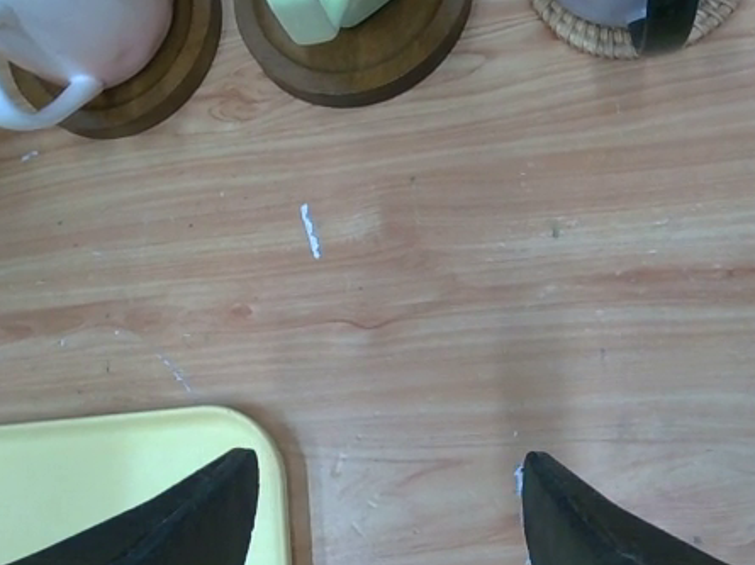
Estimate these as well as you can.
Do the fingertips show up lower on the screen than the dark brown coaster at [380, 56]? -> yes
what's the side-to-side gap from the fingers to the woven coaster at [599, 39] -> right 83 mm
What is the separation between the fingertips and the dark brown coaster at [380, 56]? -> 211 mm
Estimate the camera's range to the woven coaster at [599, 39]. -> 274 mm
